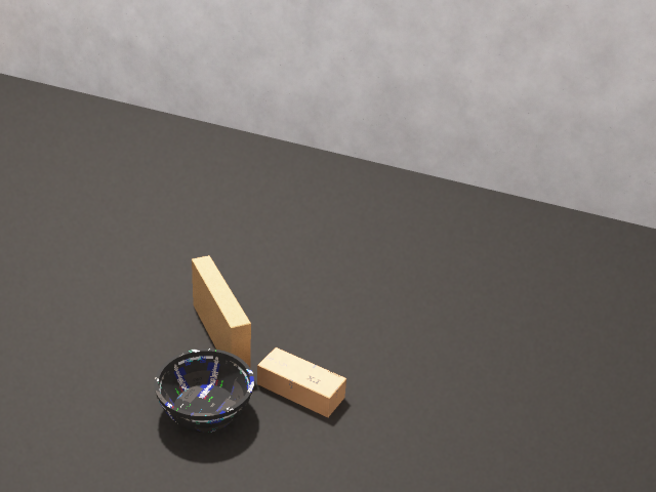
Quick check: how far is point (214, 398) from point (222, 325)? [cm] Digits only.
7.5

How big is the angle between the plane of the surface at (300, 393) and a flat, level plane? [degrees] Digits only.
90

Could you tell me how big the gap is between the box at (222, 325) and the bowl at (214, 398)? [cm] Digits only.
0.8

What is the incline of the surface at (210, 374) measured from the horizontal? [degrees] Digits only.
60

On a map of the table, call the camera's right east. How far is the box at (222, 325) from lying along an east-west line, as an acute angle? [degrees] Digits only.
64

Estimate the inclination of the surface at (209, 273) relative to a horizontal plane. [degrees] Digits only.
0

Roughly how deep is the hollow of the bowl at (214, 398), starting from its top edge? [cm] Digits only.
3.3

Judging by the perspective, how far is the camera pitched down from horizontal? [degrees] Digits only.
32

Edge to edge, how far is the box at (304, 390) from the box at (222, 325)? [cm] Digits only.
1.6

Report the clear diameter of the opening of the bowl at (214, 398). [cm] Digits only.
8.7

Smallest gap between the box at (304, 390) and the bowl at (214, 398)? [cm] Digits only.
1.9

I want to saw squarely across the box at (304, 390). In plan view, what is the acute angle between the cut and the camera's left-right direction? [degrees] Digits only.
63

